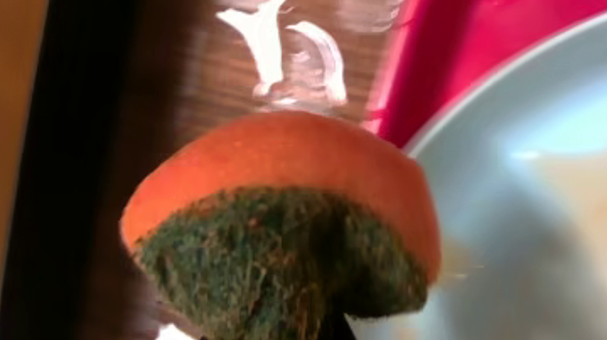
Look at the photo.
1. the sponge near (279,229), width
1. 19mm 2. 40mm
2
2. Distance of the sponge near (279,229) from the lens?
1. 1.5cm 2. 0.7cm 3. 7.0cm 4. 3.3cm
3
